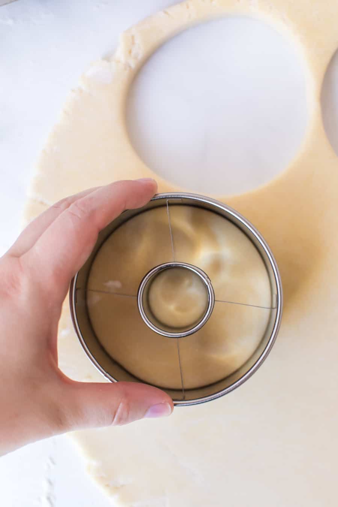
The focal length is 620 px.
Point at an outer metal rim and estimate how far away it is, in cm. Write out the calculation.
Pixel: (278, 303)
Edges: (116, 381), (264, 239)
Span in the image = sqrt((264 - 116)^2 + (381 - 239)^2) = 205 px
Real span: about 8.1 cm
Depth = focal length * real span / span in the image = 620 * 8.1 / 205 = 24.5 cm
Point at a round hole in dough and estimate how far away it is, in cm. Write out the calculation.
Pixel: (220, 106)
Edges: (144, 160), (296, 53)
Span in the image = sqrt((296 - 144)^2 + (160 - 53)^2) = 186 px
Real span: about 9.5 cm
Depth = focal length * real span / span in the image = 620 * 9.5 / 186 = 31.7 cm
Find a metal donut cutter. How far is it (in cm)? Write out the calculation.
Pixel: (166, 326)
Edges: (80, 341), (276, 264)
Span in the image = sqrt((276 - 80)^2 + (341 - 264)^2) = 211 px
Real span: about 8.7 cm
Depth = focal length * real span / span in the image = 620 * 8.7 / 211 = 25.6 cm
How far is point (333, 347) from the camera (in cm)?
27.8
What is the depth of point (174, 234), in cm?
27.3
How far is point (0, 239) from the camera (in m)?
0.328
